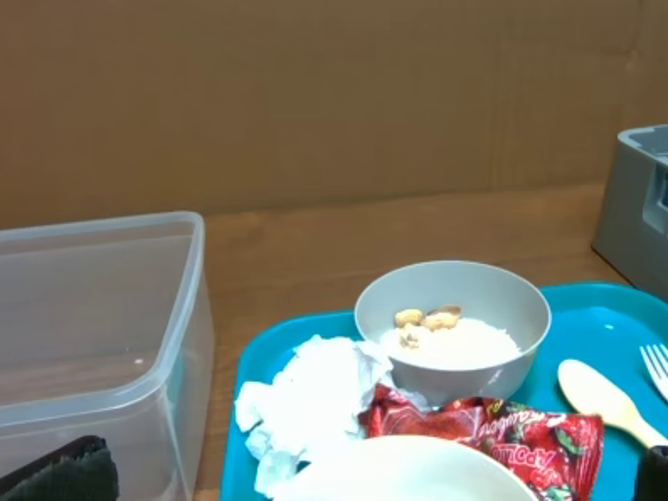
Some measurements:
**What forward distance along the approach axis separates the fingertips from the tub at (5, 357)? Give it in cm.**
24.3 centimeters

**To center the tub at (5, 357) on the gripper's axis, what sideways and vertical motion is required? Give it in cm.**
25.9 centimeters to the left, 14.6 centimeters down

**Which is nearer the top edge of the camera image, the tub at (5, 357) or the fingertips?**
the tub at (5, 357)

